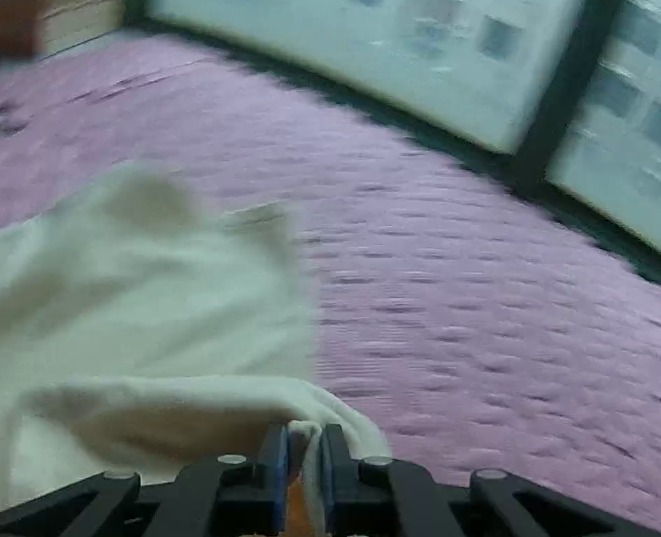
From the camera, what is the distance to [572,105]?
49.0cm

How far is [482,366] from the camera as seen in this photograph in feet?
1.02

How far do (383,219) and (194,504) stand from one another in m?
0.35

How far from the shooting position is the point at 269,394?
0.18 metres

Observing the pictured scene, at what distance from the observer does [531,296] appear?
390 mm

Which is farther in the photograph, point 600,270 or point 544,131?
point 544,131

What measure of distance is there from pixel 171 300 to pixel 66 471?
0.448ft

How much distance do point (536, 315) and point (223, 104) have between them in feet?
1.17

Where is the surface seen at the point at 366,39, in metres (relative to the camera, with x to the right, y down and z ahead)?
(0.046, -0.283, 0.597)

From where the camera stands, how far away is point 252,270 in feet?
1.06

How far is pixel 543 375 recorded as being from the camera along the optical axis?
1.057 feet

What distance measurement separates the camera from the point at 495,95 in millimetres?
555

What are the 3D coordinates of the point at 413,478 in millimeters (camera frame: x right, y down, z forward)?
(15, 38, 89)

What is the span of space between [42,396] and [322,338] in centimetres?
15.9

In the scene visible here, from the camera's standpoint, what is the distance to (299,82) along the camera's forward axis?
0.62 metres

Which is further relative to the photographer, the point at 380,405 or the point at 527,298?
the point at 527,298

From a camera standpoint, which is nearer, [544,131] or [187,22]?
[544,131]

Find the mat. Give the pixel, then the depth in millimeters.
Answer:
(512, 281), 398 millimeters
